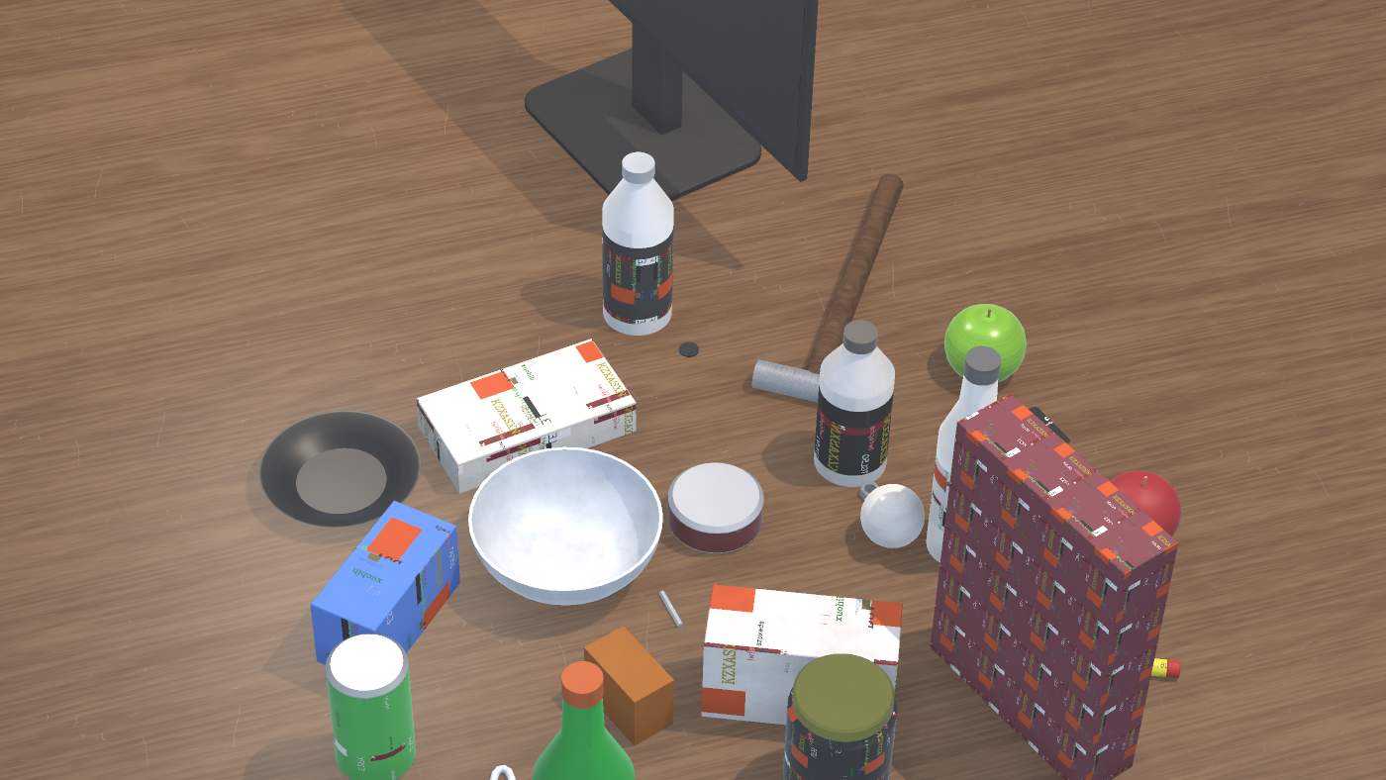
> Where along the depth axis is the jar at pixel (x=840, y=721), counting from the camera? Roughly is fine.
The jar at pixel (x=840, y=721) lies at roughly 2.3 m from the camera.
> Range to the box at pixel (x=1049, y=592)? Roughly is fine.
From where the picture was taken, the box at pixel (x=1049, y=592) is about 2.3 m away.
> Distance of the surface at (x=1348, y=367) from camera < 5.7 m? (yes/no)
yes
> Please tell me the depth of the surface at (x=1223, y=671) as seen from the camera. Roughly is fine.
The camera is separated from the surface at (x=1223, y=671) by 2.5 m.
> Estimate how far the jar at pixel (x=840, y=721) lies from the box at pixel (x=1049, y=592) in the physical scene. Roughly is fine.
The straight-line distance between the box at pixel (x=1049, y=592) and the jar at pixel (x=840, y=721) is 0.2 m.
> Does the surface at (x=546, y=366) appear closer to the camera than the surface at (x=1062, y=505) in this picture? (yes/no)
no
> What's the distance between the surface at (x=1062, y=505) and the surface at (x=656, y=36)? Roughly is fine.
The vector from the surface at (x=1062, y=505) to the surface at (x=656, y=36) has a length of 0.8 m.
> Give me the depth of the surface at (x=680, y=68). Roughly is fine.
The depth of the surface at (x=680, y=68) is 2.8 m.
